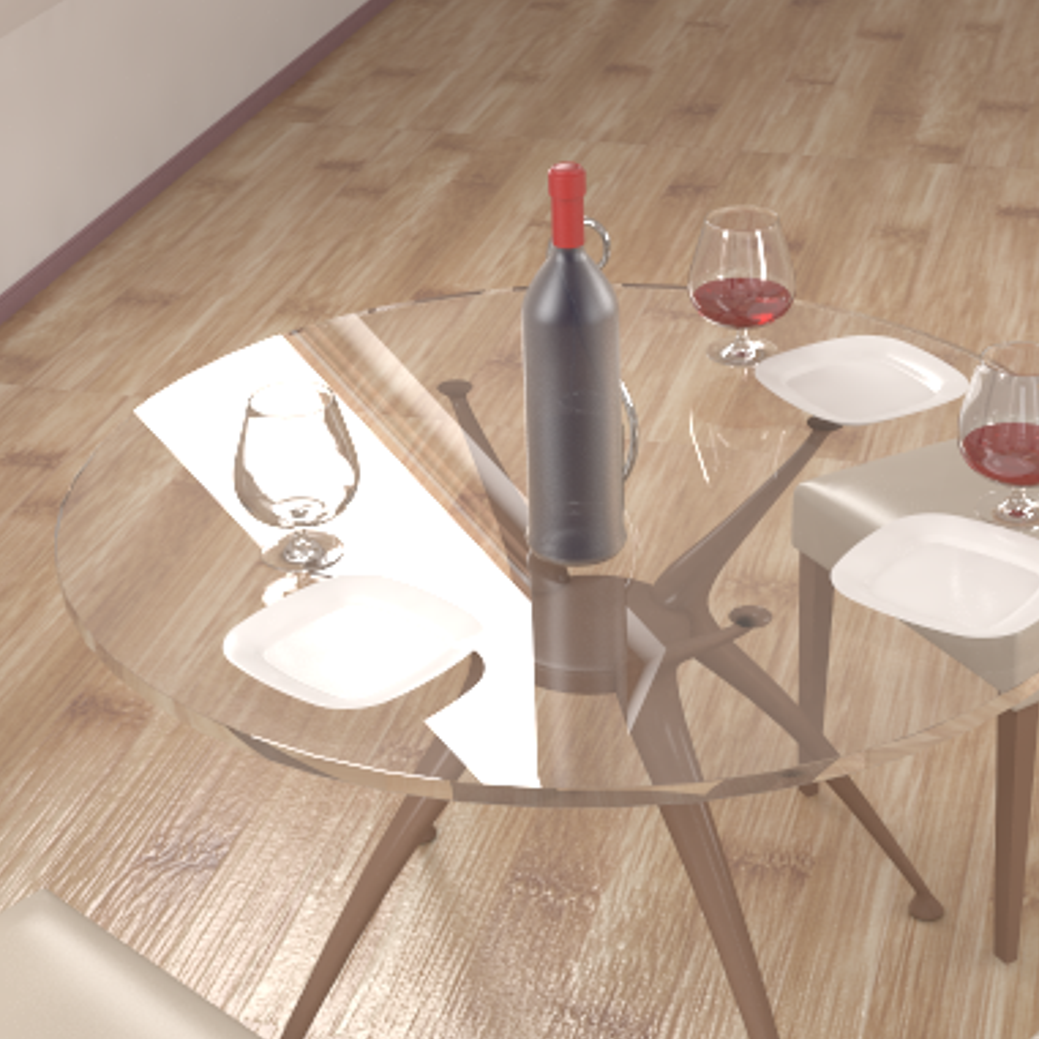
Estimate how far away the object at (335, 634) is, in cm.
241.1
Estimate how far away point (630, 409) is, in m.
2.653
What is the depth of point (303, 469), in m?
2.523
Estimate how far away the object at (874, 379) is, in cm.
294.8
